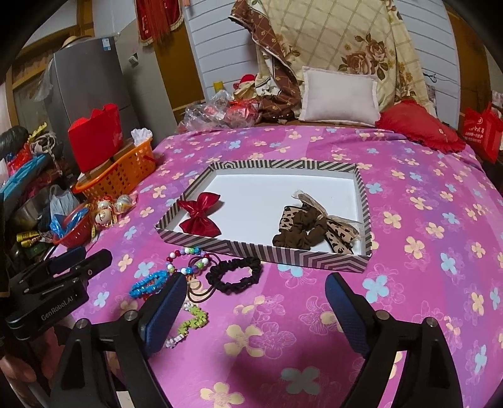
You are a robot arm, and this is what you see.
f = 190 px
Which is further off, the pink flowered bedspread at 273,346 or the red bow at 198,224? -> red bow
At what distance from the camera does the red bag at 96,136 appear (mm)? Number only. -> 394
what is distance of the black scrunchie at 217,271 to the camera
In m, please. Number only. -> 0.253
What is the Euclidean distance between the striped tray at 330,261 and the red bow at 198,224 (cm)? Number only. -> 21.5
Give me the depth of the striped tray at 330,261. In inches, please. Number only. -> 8.5
